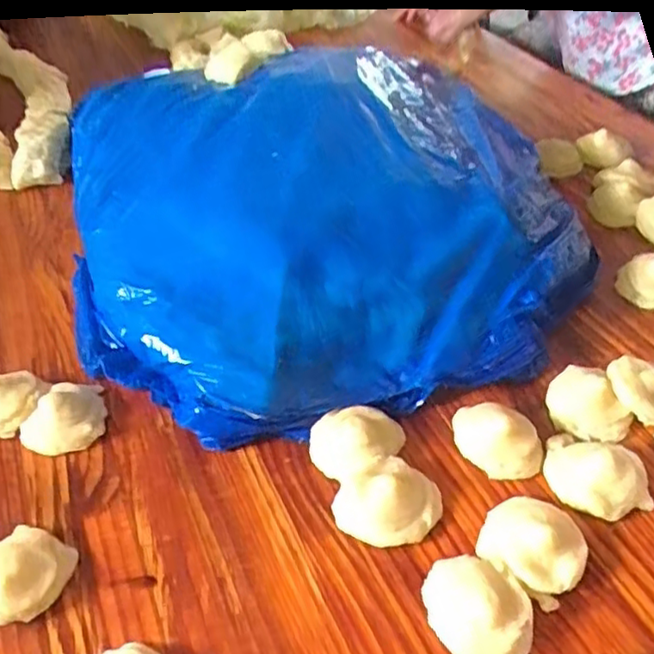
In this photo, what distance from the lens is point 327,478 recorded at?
60.6 cm

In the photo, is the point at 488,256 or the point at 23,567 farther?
the point at 488,256

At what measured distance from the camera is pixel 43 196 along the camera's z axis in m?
1.009

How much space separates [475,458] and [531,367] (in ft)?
0.417

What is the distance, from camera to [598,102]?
1.130 metres

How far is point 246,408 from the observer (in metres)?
0.628

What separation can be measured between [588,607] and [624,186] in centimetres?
57.4

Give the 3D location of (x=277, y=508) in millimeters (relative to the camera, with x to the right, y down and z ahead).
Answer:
(-45, 166, 595)

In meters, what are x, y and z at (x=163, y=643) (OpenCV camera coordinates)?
(-0.128, 0.248, 0.511)

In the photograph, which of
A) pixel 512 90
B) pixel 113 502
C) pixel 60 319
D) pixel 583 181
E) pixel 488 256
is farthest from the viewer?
pixel 512 90

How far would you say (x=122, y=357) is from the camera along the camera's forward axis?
729 mm

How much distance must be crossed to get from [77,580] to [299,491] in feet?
0.665

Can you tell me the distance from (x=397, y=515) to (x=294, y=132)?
1.708ft

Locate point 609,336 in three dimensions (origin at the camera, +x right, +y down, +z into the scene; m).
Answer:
(0.313, 0.010, 0.722)

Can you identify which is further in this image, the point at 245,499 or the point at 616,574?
the point at 245,499

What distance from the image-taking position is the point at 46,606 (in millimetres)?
525

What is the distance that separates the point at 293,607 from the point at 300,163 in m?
0.493

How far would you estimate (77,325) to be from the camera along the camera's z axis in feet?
2.542

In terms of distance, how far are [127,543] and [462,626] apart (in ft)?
0.941

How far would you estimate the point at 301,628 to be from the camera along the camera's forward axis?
0.511m

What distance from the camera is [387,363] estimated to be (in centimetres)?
64.5

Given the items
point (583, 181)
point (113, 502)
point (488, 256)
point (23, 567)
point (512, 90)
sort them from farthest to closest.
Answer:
point (512, 90) > point (583, 181) > point (488, 256) > point (113, 502) > point (23, 567)
